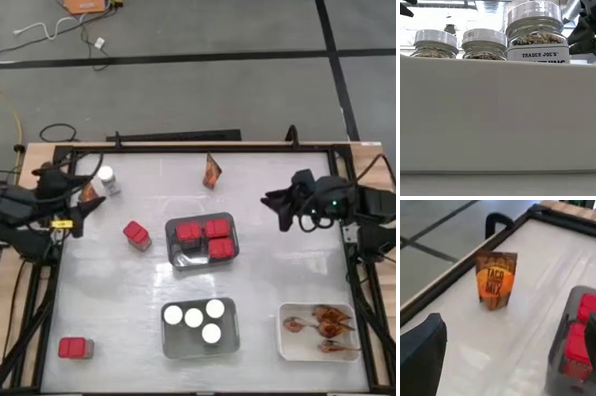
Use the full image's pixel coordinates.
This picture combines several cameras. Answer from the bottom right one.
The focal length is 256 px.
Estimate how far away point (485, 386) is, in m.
0.42
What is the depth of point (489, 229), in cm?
85.4
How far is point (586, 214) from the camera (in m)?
0.93
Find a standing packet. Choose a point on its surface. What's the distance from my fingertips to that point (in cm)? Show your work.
Where the fingertips would meet: pixel (515, 328), depth ≈ 11.0 cm
Standing packet: pixel (495, 280), depth ≈ 51.4 cm
Ahead = object depth - fingertip depth = 51.4 - 11.0 = 40.4 cm
Right of the fingertips ≈ -0.2 cm
Down from the fingertips ≈ -2.5 cm
Total distance = √(ahead² + right² + down²) = √(40.4² + (-0.2)² + (-2.5)²) = 40.5 cm
